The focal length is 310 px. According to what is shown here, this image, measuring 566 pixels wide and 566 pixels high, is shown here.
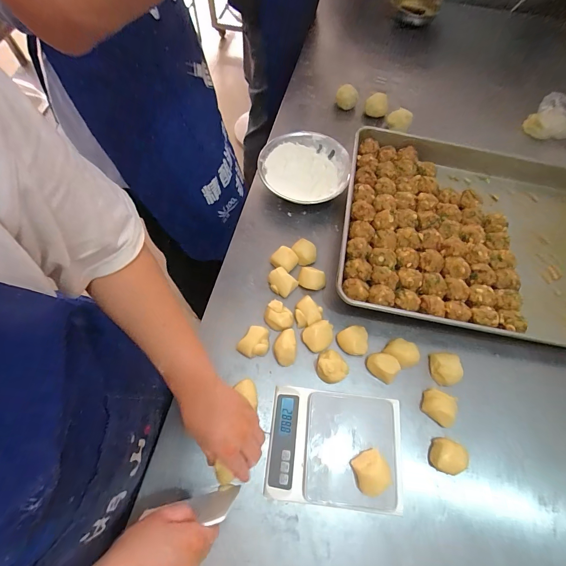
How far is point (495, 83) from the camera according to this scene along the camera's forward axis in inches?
37.09

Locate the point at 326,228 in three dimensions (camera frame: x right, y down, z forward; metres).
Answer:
(0.088, -0.111, 0.636)

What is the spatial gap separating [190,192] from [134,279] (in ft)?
1.115

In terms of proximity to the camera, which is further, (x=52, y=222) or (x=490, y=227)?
(x=490, y=227)

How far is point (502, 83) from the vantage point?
0.931m

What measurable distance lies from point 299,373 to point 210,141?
471 millimetres

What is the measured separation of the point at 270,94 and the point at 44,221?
104.8 centimetres

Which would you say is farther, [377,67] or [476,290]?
[377,67]

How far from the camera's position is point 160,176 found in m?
0.603

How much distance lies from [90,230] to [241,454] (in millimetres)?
325

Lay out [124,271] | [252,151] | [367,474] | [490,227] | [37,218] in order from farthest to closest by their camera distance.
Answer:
[252,151]
[490,227]
[367,474]
[124,271]
[37,218]

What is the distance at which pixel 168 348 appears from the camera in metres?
0.381

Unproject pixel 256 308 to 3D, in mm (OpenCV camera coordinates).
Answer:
(-45, 44, 541)

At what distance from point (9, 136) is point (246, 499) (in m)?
0.483

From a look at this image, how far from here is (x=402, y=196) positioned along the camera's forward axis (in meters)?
0.606

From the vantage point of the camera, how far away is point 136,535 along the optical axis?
317 mm

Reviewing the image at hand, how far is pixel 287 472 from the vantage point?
439 mm

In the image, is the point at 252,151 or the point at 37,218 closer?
the point at 37,218

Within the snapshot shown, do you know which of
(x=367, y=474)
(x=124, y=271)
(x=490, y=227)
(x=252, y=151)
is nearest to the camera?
(x=124, y=271)

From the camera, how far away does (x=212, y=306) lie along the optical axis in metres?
0.552

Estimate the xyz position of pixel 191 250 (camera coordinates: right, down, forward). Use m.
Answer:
(-0.199, -0.071, 0.682)

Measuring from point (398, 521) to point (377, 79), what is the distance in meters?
1.023

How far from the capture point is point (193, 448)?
1.535 ft
